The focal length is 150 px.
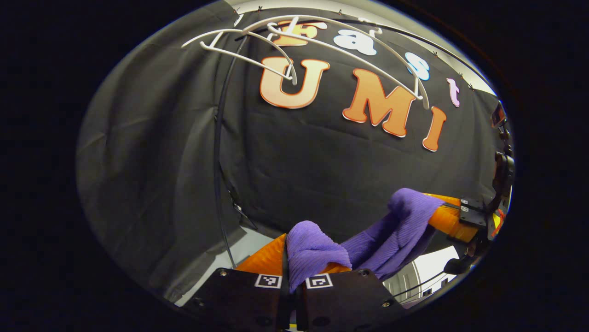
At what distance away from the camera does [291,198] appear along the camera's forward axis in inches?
31.15

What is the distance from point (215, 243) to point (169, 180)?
1.940ft

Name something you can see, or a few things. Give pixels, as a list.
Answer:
- purple garment [395,226]

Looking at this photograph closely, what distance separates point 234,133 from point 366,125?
644mm

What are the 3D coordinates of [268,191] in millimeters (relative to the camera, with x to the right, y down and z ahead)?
(-146, 152, 815)

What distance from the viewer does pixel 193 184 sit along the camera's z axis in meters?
0.605

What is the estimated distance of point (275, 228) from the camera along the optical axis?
3.020 ft

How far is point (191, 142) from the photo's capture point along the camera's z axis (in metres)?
0.563

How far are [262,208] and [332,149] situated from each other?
1.923ft

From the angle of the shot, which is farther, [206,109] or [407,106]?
[206,109]

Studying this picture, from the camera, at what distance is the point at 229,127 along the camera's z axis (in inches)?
27.13

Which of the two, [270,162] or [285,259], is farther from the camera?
[270,162]

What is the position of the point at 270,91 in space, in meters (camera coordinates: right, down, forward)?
(-0.110, -0.415, 0.606)

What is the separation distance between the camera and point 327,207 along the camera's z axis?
29.82 inches

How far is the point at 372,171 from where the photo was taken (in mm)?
633

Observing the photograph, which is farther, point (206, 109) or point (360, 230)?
point (360, 230)

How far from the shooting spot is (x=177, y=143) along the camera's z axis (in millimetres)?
487

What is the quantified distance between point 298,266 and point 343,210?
2.423 ft
